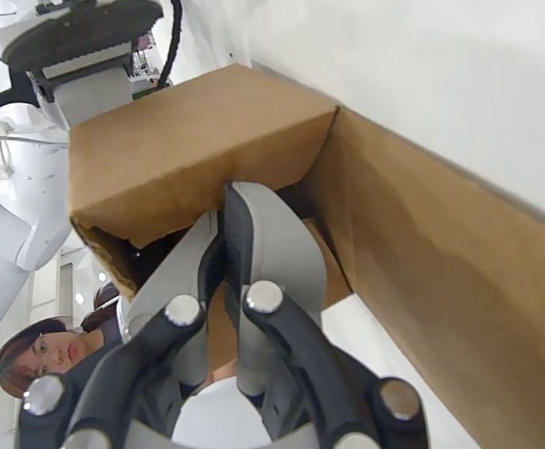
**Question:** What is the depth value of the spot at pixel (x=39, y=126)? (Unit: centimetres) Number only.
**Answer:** 28.5

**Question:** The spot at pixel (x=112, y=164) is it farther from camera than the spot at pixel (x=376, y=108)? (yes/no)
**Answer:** Yes.

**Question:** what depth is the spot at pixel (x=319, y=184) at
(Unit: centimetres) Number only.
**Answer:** 13.7

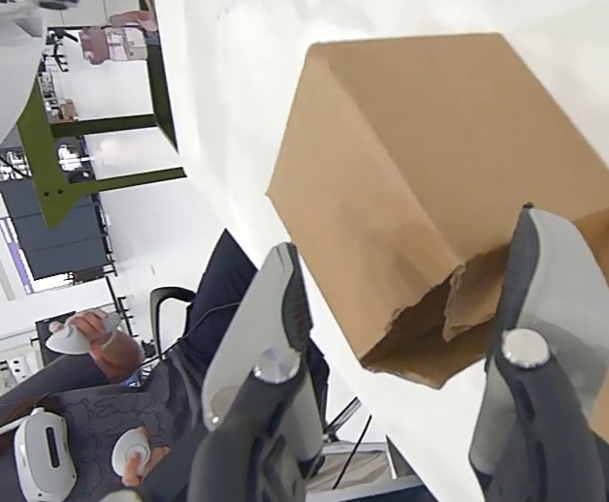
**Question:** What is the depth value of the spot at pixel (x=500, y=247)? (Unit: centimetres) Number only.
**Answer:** 11.3

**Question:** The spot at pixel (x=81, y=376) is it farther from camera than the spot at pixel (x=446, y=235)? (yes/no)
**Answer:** Yes.

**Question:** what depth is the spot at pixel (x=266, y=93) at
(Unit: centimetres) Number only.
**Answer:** 37.1

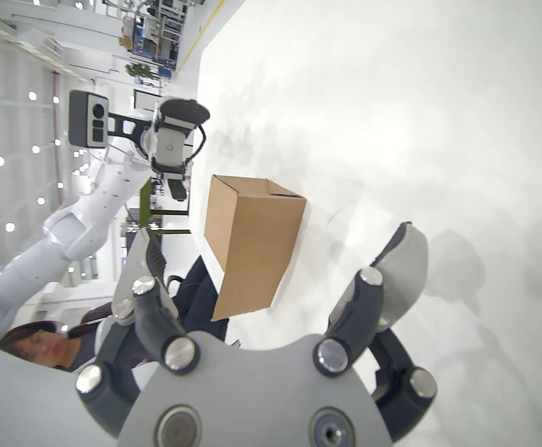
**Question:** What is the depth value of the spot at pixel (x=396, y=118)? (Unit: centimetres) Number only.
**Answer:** 13.2

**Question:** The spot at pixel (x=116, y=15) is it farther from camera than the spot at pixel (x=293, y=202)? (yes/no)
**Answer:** Yes.

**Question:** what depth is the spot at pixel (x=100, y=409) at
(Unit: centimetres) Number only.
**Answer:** 5.3

